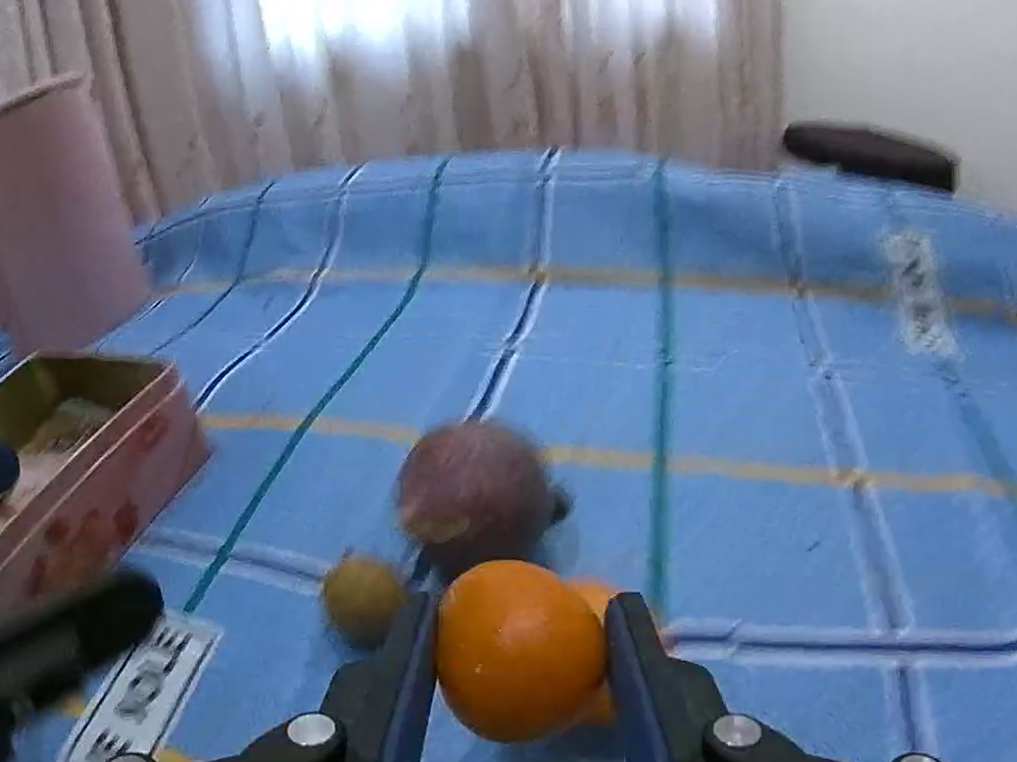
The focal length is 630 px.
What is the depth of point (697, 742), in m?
0.08
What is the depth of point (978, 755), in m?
0.12
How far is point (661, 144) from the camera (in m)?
1.77
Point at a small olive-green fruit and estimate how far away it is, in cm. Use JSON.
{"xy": [362, 599], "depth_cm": 17.5}
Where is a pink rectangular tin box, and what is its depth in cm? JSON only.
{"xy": [102, 461], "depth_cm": 20.8}
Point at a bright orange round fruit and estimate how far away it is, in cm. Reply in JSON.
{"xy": [521, 650], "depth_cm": 10.4}
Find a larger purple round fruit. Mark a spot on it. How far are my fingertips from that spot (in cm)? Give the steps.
Where the fingertips would meet: at (521, 621), depth ≈ 12.9 cm
Larger purple round fruit: at (475, 497), depth ≈ 17.6 cm
Forward = object depth - fingertip depth = 17.6 - 12.9 = 4.7 cm
Right of the fingertips ≈ -1.2 cm
Down from the fingertips ≈ -2.3 cm
Distance = √(forward² + right² + down²) = √(4.7² + (-1.2)² + (-2.3)²) = 5.4 cm
